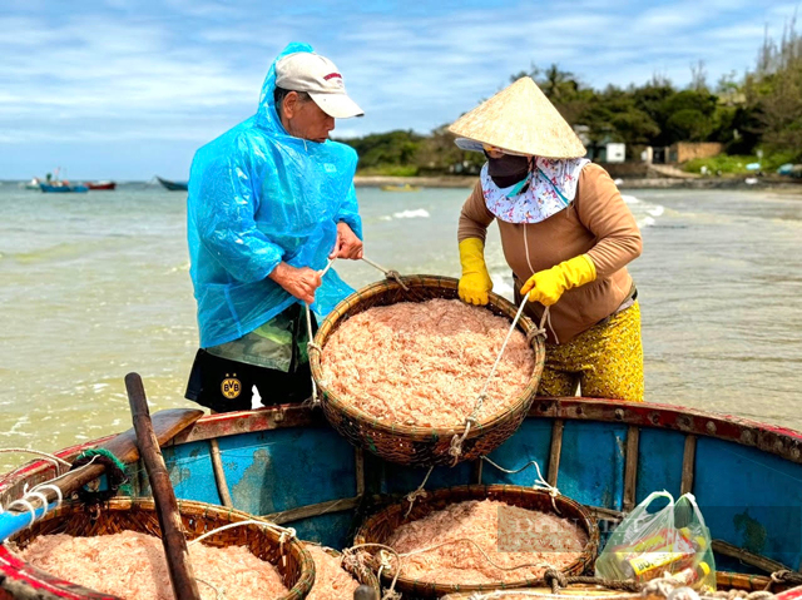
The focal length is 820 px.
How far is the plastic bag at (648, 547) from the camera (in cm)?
229.9
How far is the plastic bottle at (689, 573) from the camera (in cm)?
217.6
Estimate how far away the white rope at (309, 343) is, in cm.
274.3
